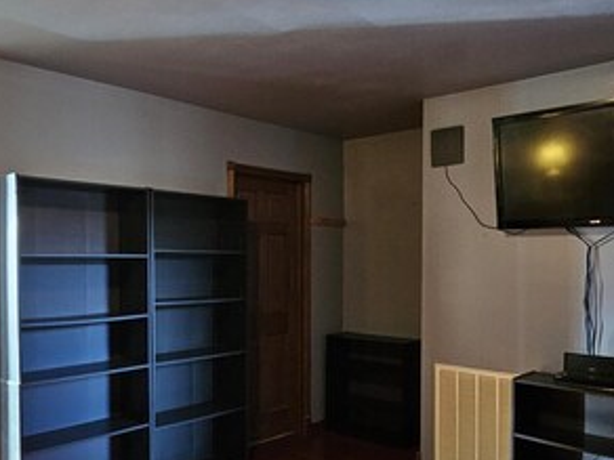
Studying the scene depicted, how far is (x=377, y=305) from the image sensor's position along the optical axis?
4.77 m

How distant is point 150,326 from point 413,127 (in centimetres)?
252

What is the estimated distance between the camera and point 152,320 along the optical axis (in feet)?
10.8

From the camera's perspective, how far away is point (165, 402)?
368cm

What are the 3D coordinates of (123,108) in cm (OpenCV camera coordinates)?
(-111, -72, 352)

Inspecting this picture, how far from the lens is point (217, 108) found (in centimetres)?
398

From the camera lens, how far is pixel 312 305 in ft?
15.4

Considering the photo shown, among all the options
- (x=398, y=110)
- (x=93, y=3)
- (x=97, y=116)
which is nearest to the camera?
(x=93, y=3)

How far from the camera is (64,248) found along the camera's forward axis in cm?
323

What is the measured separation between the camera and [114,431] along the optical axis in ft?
10.2

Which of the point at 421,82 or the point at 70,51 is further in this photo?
the point at 421,82

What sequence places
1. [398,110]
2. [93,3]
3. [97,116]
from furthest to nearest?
[398,110] > [97,116] > [93,3]

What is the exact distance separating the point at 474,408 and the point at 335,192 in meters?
2.17

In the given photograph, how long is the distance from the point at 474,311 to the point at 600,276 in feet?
2.46

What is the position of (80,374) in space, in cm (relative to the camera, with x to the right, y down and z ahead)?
(-121, 78, 301)

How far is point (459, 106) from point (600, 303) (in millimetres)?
1431

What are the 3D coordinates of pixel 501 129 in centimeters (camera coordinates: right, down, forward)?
(105, -54, 323)

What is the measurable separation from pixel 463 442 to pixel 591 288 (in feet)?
3.88

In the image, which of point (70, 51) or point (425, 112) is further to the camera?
point (425, 112)

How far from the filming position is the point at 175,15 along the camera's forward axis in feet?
8.09

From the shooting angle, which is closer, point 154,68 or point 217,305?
point 154,68

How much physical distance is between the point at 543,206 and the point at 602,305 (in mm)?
608

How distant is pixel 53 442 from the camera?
9.65 feet
